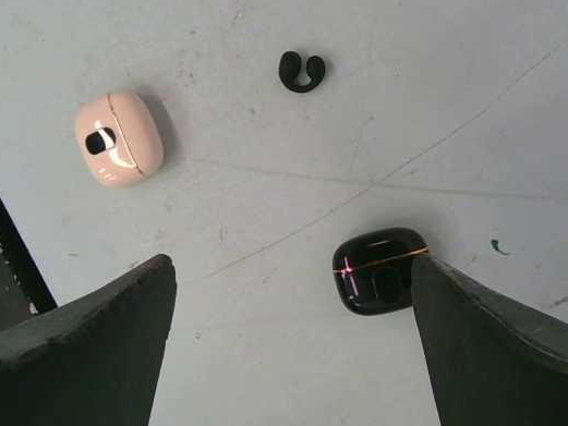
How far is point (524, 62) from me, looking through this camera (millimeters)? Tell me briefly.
The camera is 262 mm from point (524, 62).
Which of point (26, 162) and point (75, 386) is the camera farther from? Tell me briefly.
Point (26, 162), it's more distant.
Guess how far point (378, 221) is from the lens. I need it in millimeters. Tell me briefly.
I'd estimate 273 mm.
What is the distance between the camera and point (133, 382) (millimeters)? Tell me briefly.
About 112 mm.
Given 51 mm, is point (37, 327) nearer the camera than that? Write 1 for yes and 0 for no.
0
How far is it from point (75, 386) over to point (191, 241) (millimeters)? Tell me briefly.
I'd say 204 mm.
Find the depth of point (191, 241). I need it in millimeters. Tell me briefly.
Depth: 286 mm.
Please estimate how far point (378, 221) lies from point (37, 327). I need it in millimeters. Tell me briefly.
The distance is about 209 mm.
